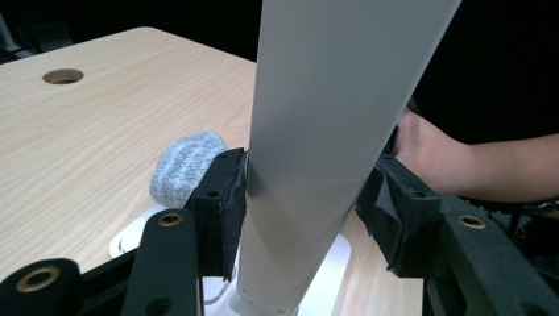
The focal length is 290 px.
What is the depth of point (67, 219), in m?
0.244
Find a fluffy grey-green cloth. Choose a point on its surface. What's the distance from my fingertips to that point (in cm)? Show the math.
Where the fingertips would meet: pixel (303, 177), depth ≈ 11.4 cm
Fluffy grey-green cloth: pixel (183, 163), depth ≈ 23.2 cm
Ahead = object depth - fingertip depth = 23.2 - 11.4 = 11.8 cm
Right of the fingertips ≈ -8.7 cm
Down from the fingertips ≈ -0.3 cm
Straight-line distance = sqrt(ahead^2 + right^2 + down^2) = sqrt(11.8^2 + (-8.7)^2 + (-0.3)^2) = 14.7 cm
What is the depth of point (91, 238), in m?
0.234
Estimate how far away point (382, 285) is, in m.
0.244
